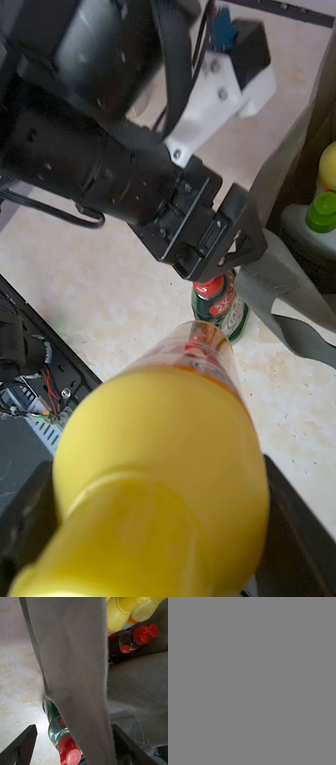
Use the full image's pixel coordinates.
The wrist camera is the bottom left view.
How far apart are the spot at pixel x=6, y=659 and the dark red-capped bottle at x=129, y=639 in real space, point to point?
They're about 30.6 cm apart.

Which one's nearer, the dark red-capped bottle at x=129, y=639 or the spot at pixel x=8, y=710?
The dark red-capped bottle at x=129, y=639 sits closer.

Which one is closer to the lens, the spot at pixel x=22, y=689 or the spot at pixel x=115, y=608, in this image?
The spot at pixel x=115, y=608 is in front.

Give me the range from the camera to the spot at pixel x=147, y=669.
17.8 cm or so.

